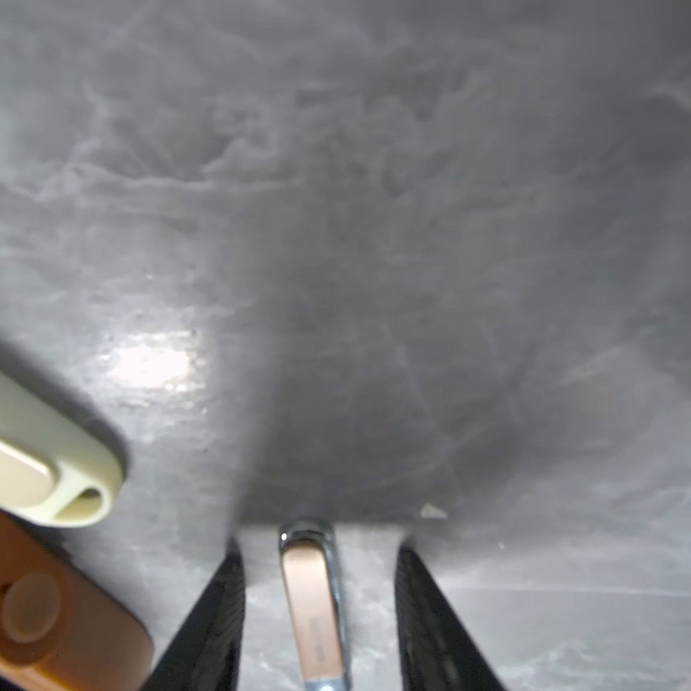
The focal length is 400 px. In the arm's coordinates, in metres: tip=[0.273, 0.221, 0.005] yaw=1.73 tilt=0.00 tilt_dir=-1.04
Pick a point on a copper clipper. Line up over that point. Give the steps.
Copper clipper: pixel (313, 608)
Spot straight below the gripper: (300, 581)
Error right in the picture ≈ 0.003 m
Error up in the picture ≈ -0.002 m
Picture right, in the arm's axes = (cos(yaw), sin(yaw)) = (cos(1.73), sin(1.73)) = (-0.159, 0.987)
Picture up, in the arm's axes = (-sin(yaw), cos(yaw)) = (-0.987, -0.159)
Move = error right * picture right + error up * picture up = 0.003 * (-0.159, 0.987) + (-0.002) * (-0.987, -0.159) = (0.001, 0.003) m
New position = tip + move = (0.273, 0.221) + (0.001, 0.003) = (0.274, 0.224) m
Distance to move = sqrt(0.001^2 + 0.003^2) = 0.003 m
Lined up already (within 0.02 m)? 0.003 < 0.02, so yes
